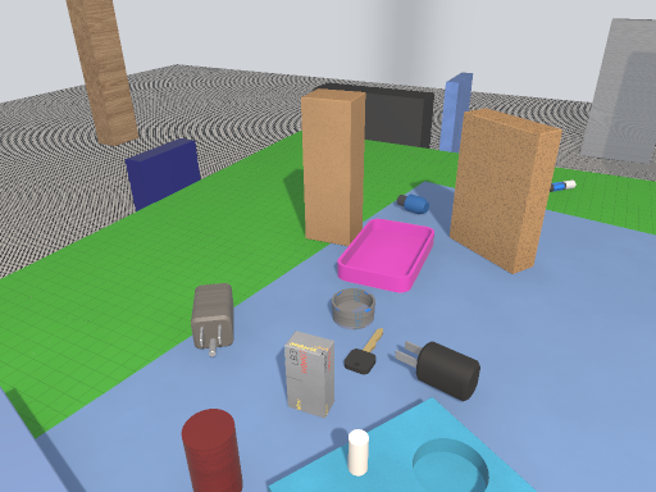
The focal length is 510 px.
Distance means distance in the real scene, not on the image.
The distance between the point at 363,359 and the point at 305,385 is 6 cm.
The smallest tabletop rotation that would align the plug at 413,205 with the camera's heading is 48 degrees.
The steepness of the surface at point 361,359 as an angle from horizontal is 2 degrees.
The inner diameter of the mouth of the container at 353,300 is 3 cm.
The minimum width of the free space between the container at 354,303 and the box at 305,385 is 7 cm.
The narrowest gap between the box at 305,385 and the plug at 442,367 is 5 cm.
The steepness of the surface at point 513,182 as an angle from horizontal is 90 degrees.
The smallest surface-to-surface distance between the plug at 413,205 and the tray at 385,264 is 5 cm.
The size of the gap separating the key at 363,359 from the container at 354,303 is 1 cm.
